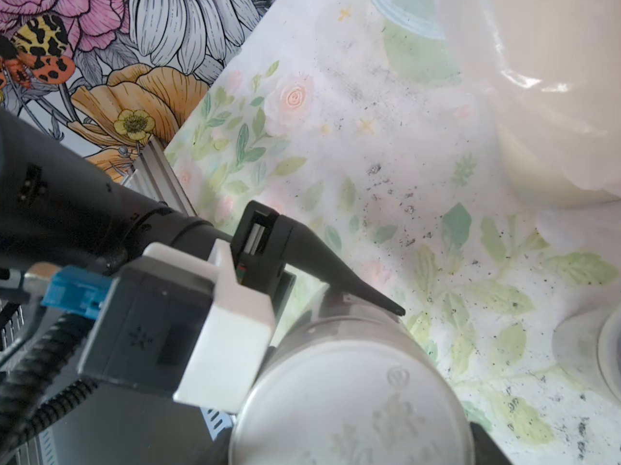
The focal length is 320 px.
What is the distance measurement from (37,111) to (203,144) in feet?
0.77

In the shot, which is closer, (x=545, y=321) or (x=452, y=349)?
(x=545, y=321)

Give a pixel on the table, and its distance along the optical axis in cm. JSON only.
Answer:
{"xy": [395, 153], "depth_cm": 38.7}

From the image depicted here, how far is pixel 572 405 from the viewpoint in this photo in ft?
0.79

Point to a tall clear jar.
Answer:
(336, 330)

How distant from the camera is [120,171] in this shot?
2.225ft

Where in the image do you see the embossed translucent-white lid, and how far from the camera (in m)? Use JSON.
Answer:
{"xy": [352, 433], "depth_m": 0.078}

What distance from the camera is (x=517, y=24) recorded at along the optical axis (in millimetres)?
111

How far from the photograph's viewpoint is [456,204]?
33.3 centimetres

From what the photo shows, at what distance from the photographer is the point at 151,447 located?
483 mm

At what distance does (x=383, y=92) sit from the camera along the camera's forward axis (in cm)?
41.7

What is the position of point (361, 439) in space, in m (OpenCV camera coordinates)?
(0.013, 0.049, 0.078)

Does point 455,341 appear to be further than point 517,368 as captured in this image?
Yes

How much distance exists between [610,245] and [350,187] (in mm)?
269

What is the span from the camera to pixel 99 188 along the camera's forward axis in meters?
0.16

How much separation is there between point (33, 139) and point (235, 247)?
0.271 feet

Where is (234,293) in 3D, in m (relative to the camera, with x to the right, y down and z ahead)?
(-0.024, 0.018, 0.106)

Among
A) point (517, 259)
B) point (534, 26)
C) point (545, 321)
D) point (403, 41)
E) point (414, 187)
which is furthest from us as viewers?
point (403, 41)

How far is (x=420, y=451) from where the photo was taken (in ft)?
0.25

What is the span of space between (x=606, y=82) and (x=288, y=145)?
1.328 feet
